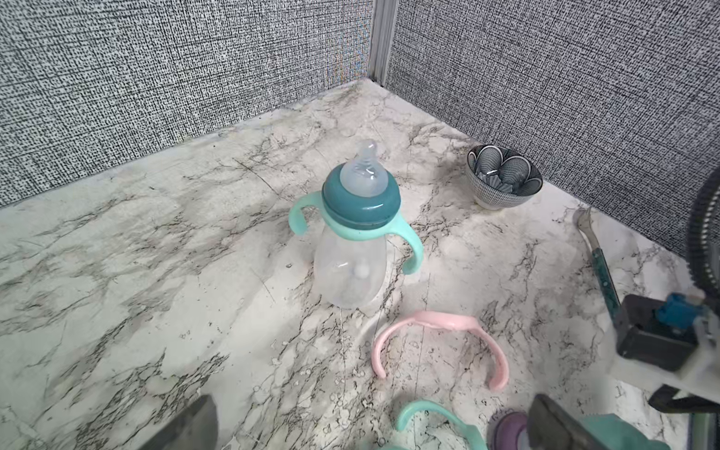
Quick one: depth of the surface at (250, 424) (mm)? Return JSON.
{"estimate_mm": 254}
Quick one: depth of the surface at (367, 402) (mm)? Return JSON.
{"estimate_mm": 277}
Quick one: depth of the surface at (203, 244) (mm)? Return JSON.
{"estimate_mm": 359}
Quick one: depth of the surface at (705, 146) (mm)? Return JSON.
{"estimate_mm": 454}
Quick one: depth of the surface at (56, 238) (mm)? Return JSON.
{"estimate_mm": 338}
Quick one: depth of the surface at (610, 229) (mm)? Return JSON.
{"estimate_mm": 482}
